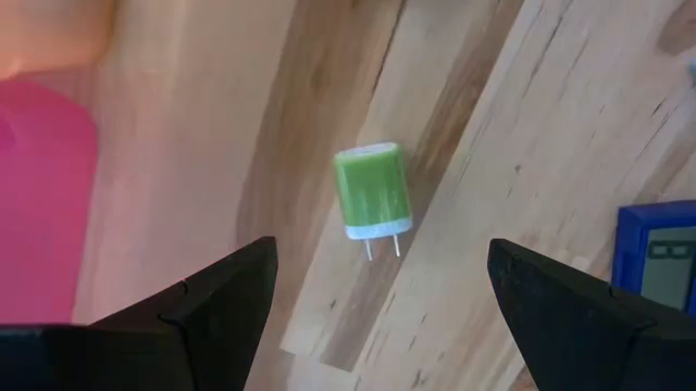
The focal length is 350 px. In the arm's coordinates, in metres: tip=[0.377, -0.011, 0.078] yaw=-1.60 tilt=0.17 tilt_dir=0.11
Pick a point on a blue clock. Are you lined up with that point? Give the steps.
Blue clock: pixel (658, 255)
Where the gripper would land: (377, 231)
Gap right in the picture ≈ 0.129 m
Gap up in the picture ≈ -0.015 m
Picture right, in the arm's axes = (cos(yaw), sin(yaw)) = (cos(-1.60), sin(-1.60)) = (-0.029, -1.000)
Picture up, in the arm's axes = (-sin(yaw), cos(yaw)) = (1.000, -0.029)
Move = gap right * picture right + gap up * picture up = 0.129 * (-0.029, -1.000) + (-0.015) * (1.000, -0.029) = (-0.019, -0.129) m
Goal = tip + move = (0.377, -0.011) + (-0.019, -0.129) = (0.358, -0.140) m
Length of the move = sqrt((-0.019)^2 + (-0.129)^2) = 0.130 m
Lined up (within 0.02 m)? 0.130 >= 0.02, so no
